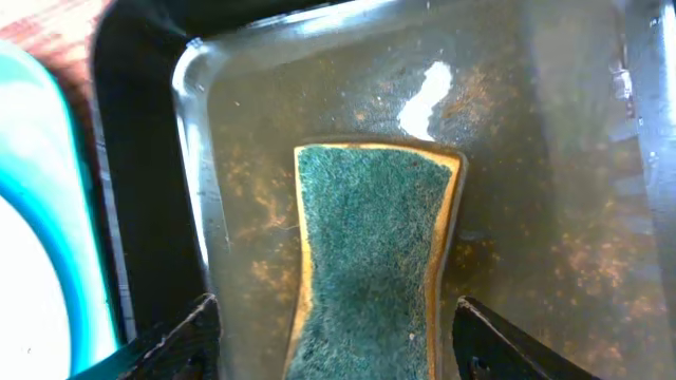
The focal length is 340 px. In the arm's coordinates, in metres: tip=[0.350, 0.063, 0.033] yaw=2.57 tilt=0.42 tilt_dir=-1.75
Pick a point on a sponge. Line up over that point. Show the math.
Sponge: pixel (375, 238)
Spot straight below the gripper: (343, 293)
Error right in the picture ~ 0.011 m
Error up in the picture ~ 0.019 m
Picture right, in the arm's axes = (cos(yaw), sin(yaw)) = (cos(2.57), sin(2.57)) = (-0.841, 0.541)
Picture up, in the arm's axes = (-sin(yaw), cos(yaw)) = (-0.541, -0.841)
Move = error right * picture right + error up * picture up = 0.011 * (-0.841, 0.541) + 0.019 * (-0.541, -0.841) = (-0.020, -0.010) m
New position = tip + move = (0.350, 0.063) + (-0.020, -0.010) = (0.330, 0.053) m
Distance to move = sqrt((-0.020)**2 + (-0.010)**2) = 0.022 m
Lined up before the move (within 0.02 m)? 0.022 >= 0.02, so no
